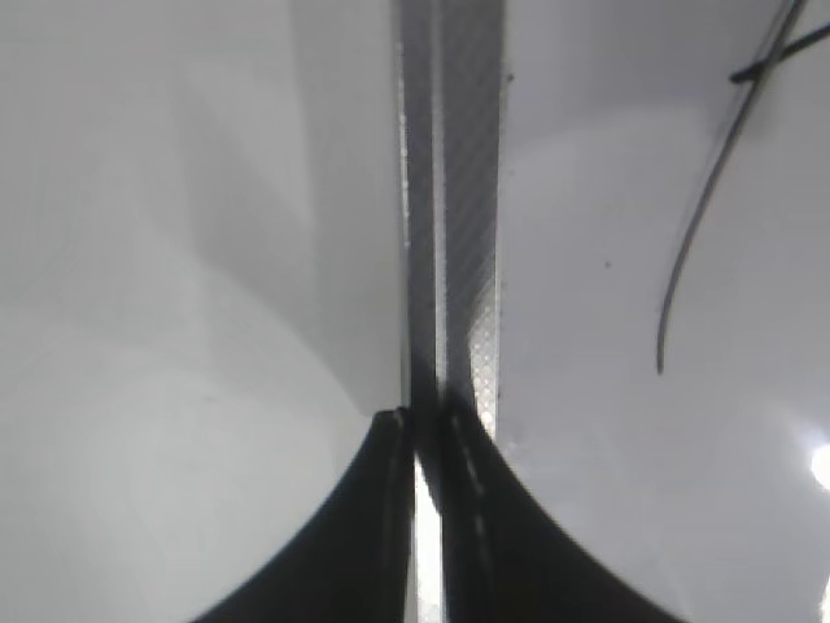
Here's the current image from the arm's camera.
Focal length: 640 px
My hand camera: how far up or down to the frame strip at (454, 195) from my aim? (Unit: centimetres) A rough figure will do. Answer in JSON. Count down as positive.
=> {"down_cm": -6}
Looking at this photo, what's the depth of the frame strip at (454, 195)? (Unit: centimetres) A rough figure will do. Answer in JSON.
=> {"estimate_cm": 9}
